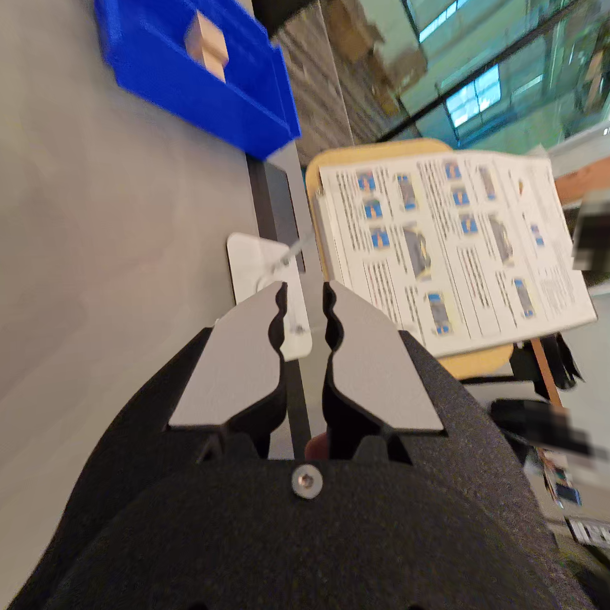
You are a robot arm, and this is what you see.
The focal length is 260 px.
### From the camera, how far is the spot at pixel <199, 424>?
Around 0.06 meters.

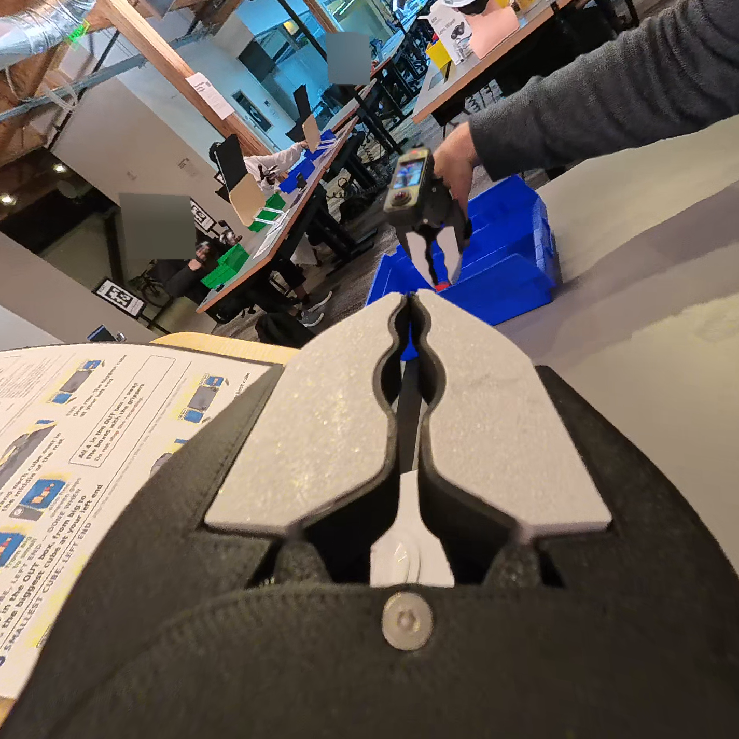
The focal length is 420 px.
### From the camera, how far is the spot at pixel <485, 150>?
Around 0.50 meters.

